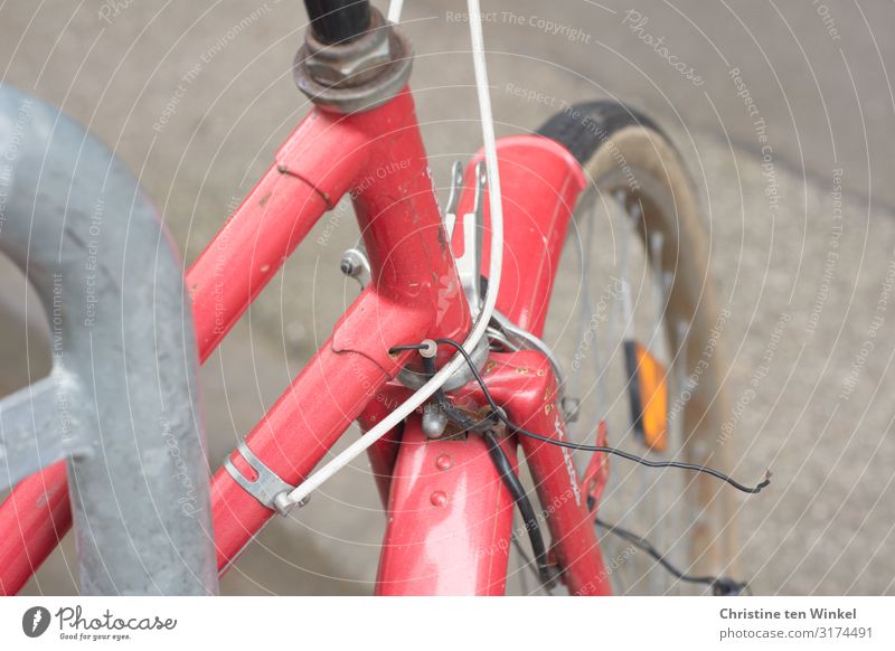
line length the point at (x=685, y=519) to the bicycle tire at pixel (x=691, y=299) (meters): 0.21
line length the orange reflector at pixel (x=647, y=395) to the point at (x=694, y=538) (meters): 0.22
line length the point at (x=232, y=389) to the point at (x=272, y=477) (meters): 0.66
the bicycle tire depth value (meters): 1.24
camera-to-orange reflector distance (meters): 1.16
the point at (x=685, y=519)-the point at (x=272, y=477) closer to camera: point at (x=272, y=477)
